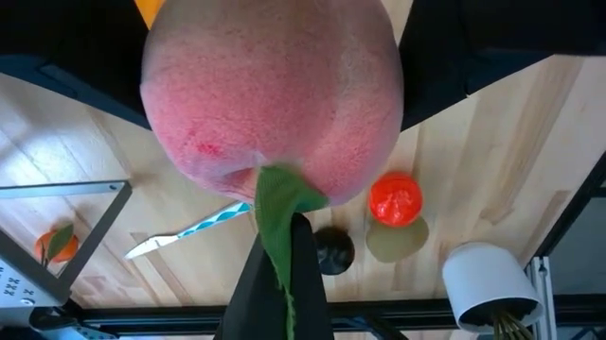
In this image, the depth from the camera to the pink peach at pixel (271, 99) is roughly 6.7 centimeters.
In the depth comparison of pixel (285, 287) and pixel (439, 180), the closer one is pixel (285, 287).
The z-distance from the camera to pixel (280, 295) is 6.4 centimeters.
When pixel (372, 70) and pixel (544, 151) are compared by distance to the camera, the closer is pixel (372, 70).
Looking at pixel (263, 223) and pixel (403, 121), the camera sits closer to pixel (263, 223).
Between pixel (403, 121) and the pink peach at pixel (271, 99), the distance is 4.3 centimeters.
